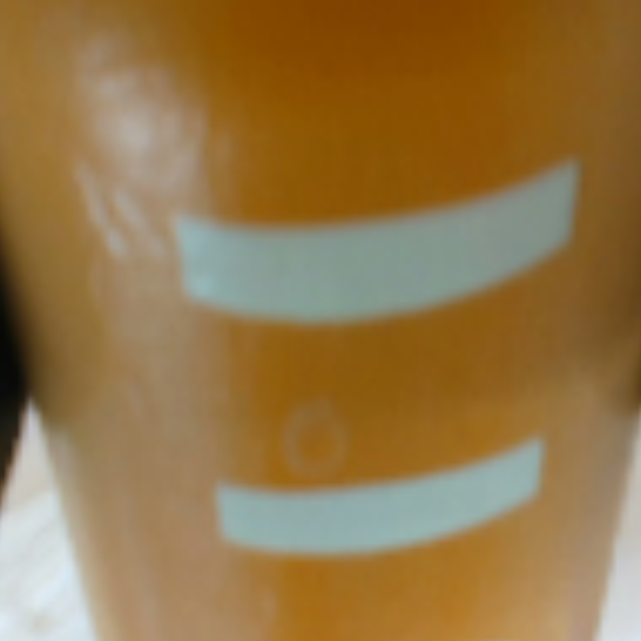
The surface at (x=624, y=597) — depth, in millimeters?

266 mm.

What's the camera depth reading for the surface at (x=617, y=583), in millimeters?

263 mm.

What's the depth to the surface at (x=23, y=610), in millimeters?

239 mm.

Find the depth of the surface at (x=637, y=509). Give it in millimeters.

247 mm.

